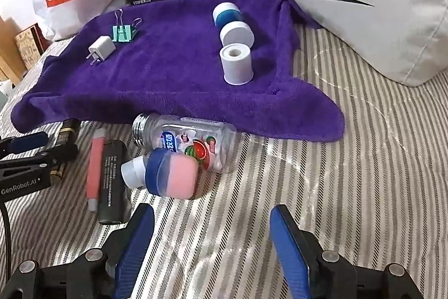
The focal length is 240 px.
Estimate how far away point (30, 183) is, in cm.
14.9
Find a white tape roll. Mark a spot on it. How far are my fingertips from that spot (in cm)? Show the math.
Where the fingertips would meet: pixel (214, 213), depth ≈ 12.9 cm
White tape roll: pixel (234, 55), depth ≈ 21.8 cm
Forward = object depth - fingertip depth = 21.8 - 12.9 = 8.9 cm
Right of the fingertips ≈ 2.0 cm
Down from the fingertips ≈ -12.5 cm
Distance = √(forward² + right² + down²) = √(8.9² + 2.0² + (-12.5)²) = 15.5 cm
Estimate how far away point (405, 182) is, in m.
0.15
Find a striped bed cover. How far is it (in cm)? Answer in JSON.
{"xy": [402, 204], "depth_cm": 13.9}
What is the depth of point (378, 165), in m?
0.16
